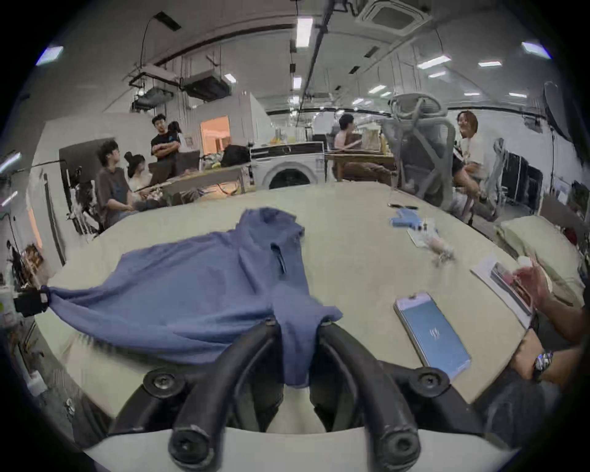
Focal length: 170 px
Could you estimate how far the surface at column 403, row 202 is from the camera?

64.0 cm or so.

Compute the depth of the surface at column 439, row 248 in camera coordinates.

Approximately 32.3 cm.

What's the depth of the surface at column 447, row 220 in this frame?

Roughly 47.2 cm.

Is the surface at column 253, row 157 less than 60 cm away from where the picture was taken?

no

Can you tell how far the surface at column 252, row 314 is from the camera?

Around 19.2 cm.

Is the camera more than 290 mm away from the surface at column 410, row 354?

no

